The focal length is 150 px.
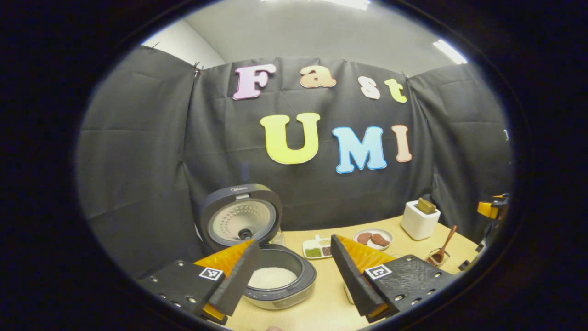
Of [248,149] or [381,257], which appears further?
[248,149]

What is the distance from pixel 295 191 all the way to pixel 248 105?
0.64 metres

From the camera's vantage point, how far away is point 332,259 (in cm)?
52.8

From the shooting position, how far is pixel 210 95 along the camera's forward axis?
0.73 metres

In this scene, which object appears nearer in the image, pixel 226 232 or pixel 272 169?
pixel 226 232

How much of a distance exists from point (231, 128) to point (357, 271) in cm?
89.2

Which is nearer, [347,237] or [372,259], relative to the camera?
[372,259]

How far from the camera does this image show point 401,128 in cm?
80.9

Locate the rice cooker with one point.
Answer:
(280,280)

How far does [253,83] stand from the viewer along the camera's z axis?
0.76 meters

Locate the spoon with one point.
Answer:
(444, 248)

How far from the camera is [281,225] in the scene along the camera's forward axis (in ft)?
2.68

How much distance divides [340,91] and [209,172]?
987 mm

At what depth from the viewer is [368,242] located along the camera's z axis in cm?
60.0

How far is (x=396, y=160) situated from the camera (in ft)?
2.80

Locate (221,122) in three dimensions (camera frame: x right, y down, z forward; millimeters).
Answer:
(-444, -321, 761)

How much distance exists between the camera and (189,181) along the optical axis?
741 mm

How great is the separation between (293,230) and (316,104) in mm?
877

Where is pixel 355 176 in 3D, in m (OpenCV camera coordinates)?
(0.372, 0.050, 0.843)
